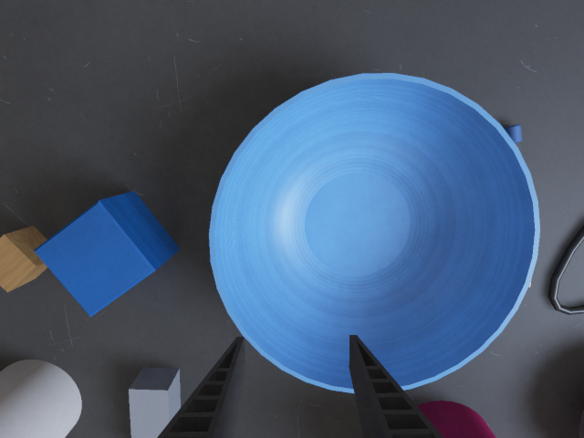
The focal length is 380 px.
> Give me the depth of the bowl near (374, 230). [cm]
28.4 centimetres
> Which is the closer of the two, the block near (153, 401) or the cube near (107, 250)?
the cube
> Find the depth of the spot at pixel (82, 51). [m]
0.267 metres
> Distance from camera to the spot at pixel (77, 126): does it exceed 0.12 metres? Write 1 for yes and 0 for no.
1
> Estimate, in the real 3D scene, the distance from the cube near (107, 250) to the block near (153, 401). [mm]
126 millimetres
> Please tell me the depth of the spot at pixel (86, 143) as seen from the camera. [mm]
278 millimetres
